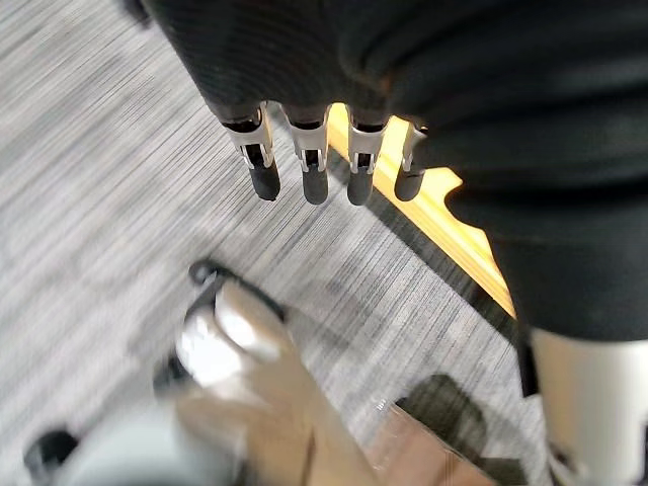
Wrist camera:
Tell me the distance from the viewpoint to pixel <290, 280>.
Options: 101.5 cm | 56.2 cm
56.2 cm

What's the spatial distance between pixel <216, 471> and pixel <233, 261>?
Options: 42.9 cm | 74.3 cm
42.9 cm

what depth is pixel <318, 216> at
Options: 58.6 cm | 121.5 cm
58.6 cm

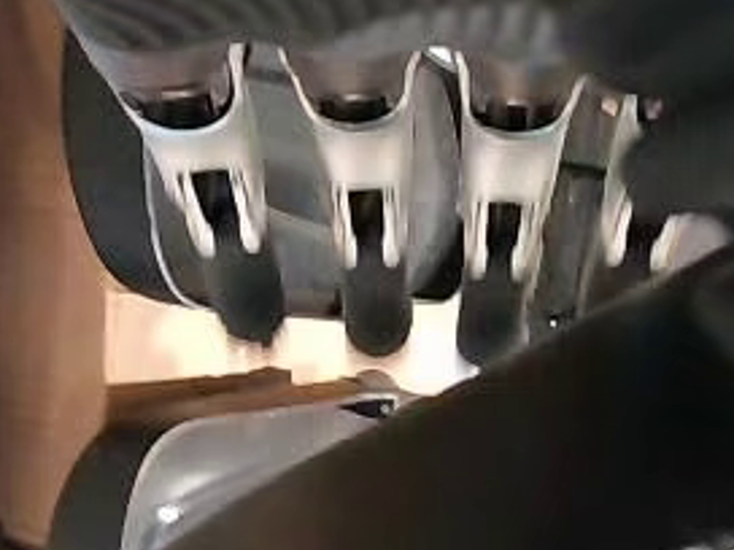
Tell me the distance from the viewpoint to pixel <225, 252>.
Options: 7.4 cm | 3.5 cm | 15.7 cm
15.7 cm

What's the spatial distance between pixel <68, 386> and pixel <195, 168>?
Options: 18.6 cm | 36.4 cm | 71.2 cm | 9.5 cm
18.6 cm

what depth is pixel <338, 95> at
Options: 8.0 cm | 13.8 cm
13.8 cm

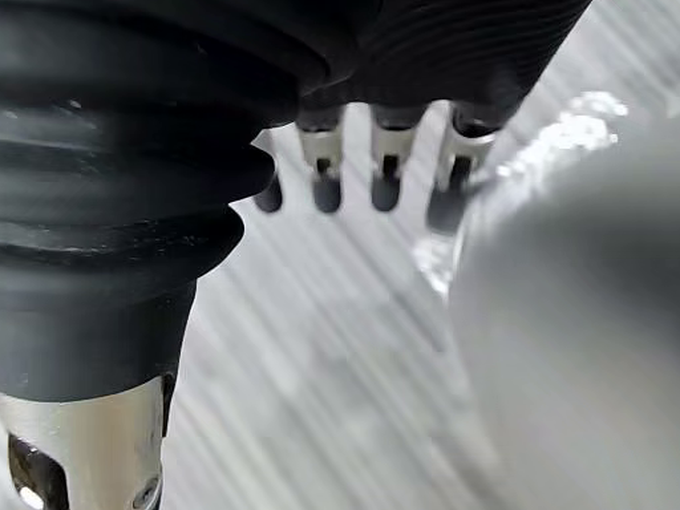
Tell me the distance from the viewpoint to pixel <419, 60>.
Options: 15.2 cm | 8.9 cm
8.9 cm

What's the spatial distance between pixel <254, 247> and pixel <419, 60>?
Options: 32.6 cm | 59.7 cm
59.7 cm

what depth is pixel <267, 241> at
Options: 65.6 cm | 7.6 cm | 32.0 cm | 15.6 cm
65.6 cm

